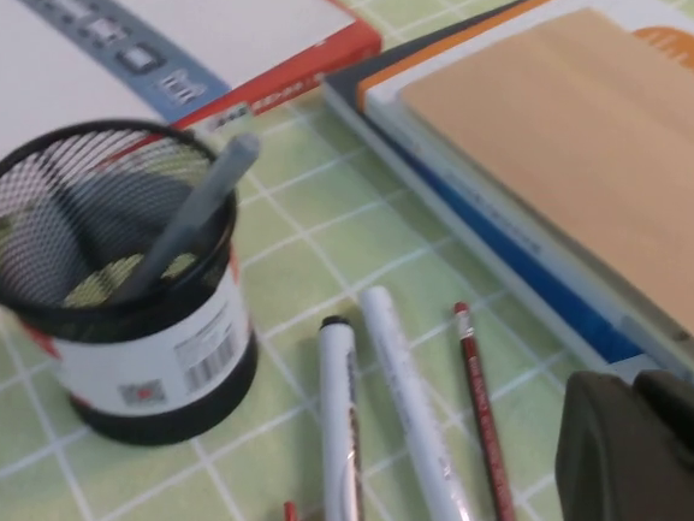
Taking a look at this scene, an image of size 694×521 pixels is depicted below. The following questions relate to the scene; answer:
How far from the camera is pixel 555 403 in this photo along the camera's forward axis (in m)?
0.305

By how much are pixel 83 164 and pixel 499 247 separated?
0.606 feet

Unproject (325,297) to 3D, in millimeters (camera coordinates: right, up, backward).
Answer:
(-10, -18, -341)

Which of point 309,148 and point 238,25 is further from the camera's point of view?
point 238,25

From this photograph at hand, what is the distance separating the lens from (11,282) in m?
0.248

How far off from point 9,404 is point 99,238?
0.081 metres

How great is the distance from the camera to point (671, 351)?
0.932ft

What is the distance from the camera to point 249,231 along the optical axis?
14.50 inches

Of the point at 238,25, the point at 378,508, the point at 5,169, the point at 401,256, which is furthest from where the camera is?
the point at 238,25

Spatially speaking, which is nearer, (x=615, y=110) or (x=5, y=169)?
(x=5, y=169)

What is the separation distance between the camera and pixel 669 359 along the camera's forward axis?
290mm

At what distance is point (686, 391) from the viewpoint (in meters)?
0.109

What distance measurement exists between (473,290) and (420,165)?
2.92 inches

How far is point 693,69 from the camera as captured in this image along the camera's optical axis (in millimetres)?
403

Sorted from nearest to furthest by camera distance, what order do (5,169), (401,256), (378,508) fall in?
(5,169) → (378,508) → (401,256)

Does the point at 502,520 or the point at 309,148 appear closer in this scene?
the point at 502,520

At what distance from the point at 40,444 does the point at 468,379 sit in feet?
0.584

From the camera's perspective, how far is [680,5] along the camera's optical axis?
49.5cm

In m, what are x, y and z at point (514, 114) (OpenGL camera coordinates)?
(0.081, 0.071, -0.358)

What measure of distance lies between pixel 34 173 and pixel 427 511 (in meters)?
0.192

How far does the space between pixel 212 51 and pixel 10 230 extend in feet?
0.705

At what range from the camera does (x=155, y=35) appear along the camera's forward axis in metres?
0.444

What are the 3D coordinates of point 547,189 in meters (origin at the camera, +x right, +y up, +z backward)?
(0.089, 0.031, -0.325)
